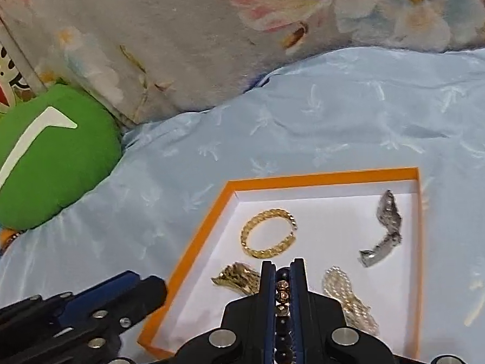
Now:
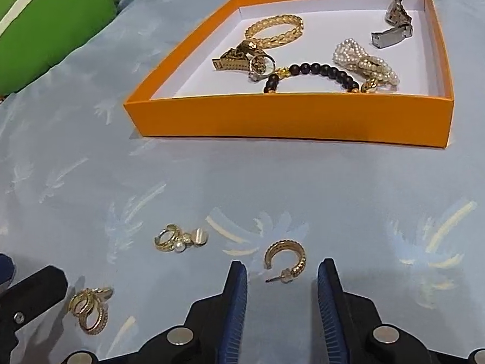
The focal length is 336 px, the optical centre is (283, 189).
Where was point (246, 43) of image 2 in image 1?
[242, 266]
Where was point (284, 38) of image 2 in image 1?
[277, 249]
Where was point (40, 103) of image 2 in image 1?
[57, 262]
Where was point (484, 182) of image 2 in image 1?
out of view
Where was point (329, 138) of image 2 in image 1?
out of view
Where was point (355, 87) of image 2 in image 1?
hidden
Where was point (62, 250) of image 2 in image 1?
out of view
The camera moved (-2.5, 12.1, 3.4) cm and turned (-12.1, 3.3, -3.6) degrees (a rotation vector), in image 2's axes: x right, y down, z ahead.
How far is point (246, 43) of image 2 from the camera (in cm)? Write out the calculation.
In image 1: (242, 266)
Lens distortion: too large to triangulate
Depth by eye ≈ 25.1 cm
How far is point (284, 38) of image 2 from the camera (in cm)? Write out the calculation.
In image 1: (277, 249)
Lens distortion: too large to triangulate
Depth by eye ≈ 27.7 cm
